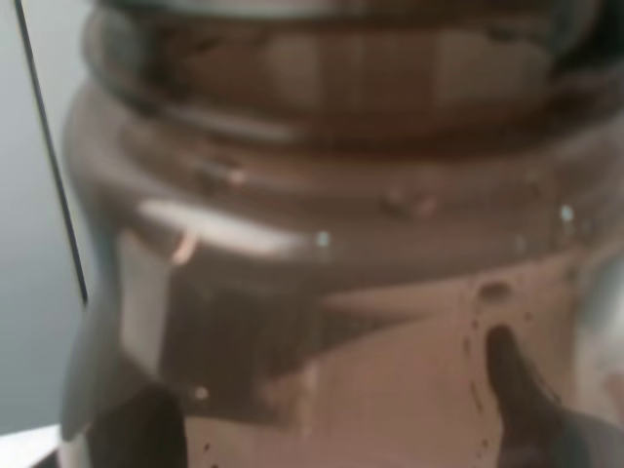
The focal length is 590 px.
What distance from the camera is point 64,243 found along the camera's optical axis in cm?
36.4

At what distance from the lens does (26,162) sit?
34.6cm

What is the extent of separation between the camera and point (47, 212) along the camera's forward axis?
358 millimetres

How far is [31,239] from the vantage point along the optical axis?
1.186ft

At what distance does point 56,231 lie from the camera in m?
0.361

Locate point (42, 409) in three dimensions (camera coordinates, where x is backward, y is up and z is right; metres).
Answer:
(-0.409, -0.123, -0.183)

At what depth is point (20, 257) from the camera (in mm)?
365

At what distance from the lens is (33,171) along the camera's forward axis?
0.349 m

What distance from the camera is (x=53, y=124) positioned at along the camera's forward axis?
342 millimetres

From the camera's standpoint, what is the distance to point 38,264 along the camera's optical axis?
0.368m
